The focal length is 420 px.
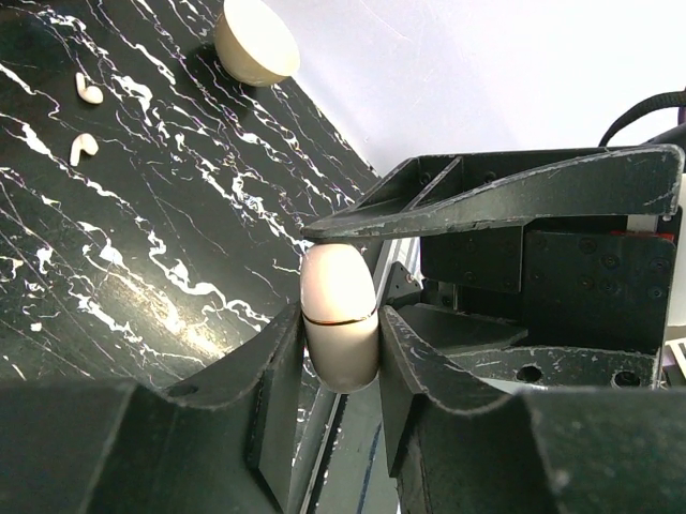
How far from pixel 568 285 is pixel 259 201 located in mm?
398

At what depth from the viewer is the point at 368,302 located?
124 millimetres

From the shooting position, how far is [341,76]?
69.0 cm

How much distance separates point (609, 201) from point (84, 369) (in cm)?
34.6

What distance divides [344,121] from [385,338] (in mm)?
652

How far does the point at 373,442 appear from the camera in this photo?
1.634ft

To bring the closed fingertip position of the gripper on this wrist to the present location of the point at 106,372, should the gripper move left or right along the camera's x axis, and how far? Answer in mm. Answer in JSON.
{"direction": "left", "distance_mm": 182}

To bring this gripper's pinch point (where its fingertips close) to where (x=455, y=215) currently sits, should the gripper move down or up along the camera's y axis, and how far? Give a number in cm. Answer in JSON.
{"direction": "up", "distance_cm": 3.5}

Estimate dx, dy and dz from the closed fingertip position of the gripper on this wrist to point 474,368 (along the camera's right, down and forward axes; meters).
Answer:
(0.051, 0.022, 0.010)

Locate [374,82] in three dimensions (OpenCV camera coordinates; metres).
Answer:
(0.050, -0.294, 0.688)

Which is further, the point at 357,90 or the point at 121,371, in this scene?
the point at 357,90

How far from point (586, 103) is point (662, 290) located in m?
0.621

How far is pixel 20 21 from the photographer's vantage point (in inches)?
14.39

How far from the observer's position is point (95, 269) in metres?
0.340

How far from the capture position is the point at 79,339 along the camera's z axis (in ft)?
1.029

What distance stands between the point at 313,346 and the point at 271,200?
417mm

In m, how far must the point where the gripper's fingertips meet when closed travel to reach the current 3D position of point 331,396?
0.362

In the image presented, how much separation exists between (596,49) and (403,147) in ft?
1.050

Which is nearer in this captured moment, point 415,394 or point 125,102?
point 415,394

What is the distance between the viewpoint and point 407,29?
620mm

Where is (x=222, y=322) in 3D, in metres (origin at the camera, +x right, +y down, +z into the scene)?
(-0.120, 0.061, 0.410)

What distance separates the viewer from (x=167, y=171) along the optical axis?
1.392 ft

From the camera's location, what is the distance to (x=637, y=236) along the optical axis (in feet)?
0.484

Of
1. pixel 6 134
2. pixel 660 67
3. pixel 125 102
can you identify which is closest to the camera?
pixel 6 134

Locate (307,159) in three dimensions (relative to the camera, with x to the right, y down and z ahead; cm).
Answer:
(-5.4, -14.7, 60.4)

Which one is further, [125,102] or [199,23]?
[199,23]

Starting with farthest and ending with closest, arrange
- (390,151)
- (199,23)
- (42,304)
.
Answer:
1. (390,151)
2. (199,23)
3. (42,304)
